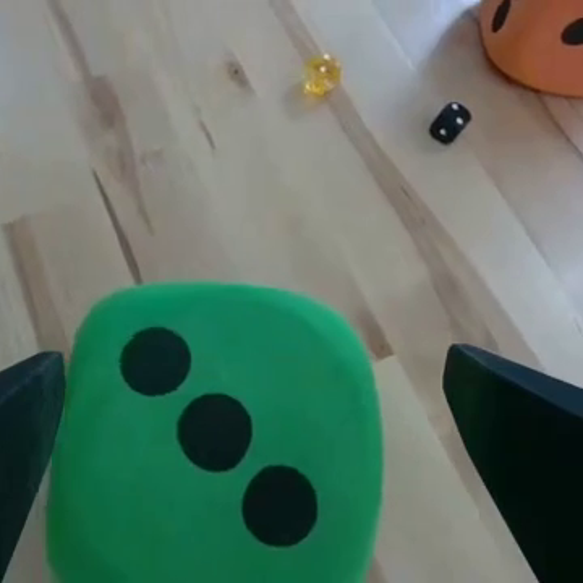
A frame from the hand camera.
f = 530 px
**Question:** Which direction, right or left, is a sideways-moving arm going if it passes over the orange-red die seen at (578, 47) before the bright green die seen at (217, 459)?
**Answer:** Left

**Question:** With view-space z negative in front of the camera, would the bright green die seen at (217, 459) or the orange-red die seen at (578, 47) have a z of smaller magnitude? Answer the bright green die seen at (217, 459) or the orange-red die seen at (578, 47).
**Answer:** The bright green die

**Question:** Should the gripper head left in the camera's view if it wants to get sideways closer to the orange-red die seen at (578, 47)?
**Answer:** No

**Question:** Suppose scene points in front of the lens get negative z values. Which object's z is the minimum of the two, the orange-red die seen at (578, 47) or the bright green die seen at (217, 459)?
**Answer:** The orange-red die

